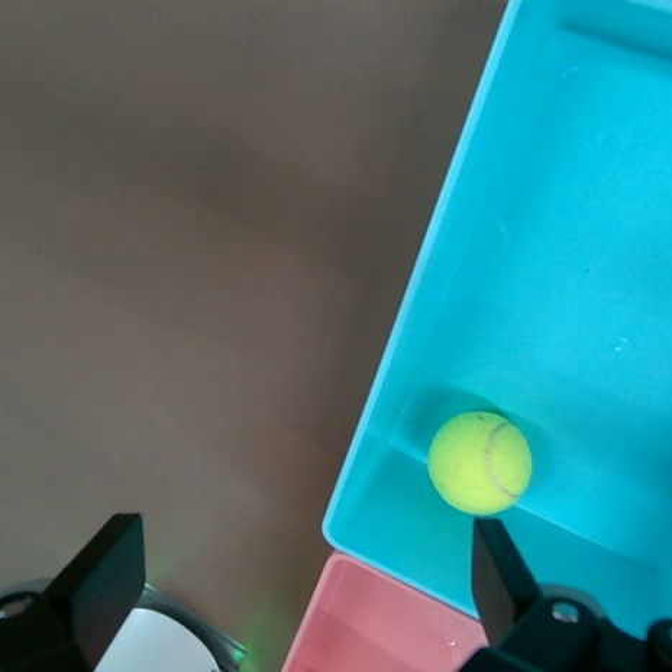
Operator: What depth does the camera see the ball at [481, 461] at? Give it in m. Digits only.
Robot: 0.342
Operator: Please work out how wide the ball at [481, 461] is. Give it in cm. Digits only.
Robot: 6.6
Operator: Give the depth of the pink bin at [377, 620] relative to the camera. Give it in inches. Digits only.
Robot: 20.2
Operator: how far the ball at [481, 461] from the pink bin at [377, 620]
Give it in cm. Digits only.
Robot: 26.0
